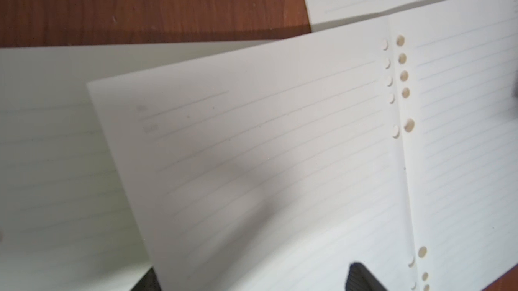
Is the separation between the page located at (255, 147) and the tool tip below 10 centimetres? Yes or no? yes
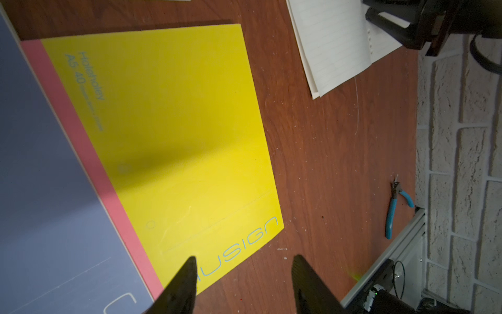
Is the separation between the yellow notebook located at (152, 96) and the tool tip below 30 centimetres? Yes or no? yes
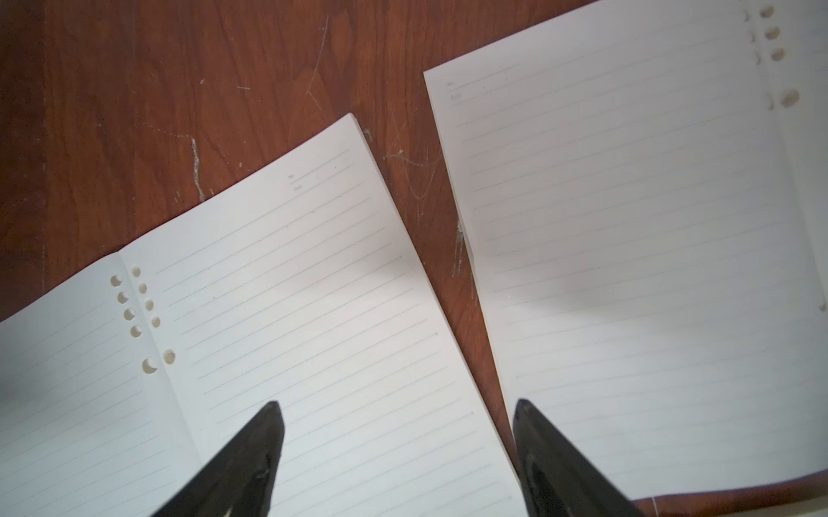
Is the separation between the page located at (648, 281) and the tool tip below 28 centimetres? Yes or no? yes
